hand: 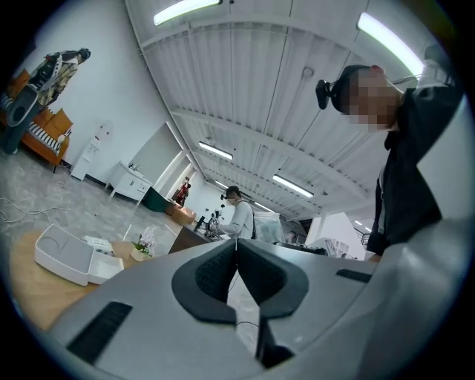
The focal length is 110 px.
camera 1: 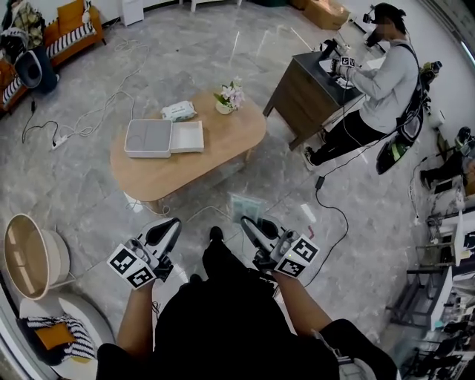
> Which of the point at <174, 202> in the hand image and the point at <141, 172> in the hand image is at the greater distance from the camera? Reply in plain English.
When the point at <174, 202> in the hand image and the point at <141, 172> in the hand image are compared by camera distance, the farther is the point at <174, 202> in the hand image.
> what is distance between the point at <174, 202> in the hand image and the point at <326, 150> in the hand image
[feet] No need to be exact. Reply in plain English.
Measured point to point, the point at <174, 202> in the hand image and the point at <326, 150> in the hand image are 18 feet apart.
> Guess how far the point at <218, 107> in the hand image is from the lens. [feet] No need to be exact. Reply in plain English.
The distance between the lens and the point at <218, 107> in the hand image is 7 feet.
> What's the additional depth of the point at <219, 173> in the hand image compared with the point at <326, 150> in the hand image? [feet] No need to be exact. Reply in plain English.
Seen from the camera, the point at <219, 173> in the hand image lies further off than the point at <326, 150> in the hand image by about 12 feet.
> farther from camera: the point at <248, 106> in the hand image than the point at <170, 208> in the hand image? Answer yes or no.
No
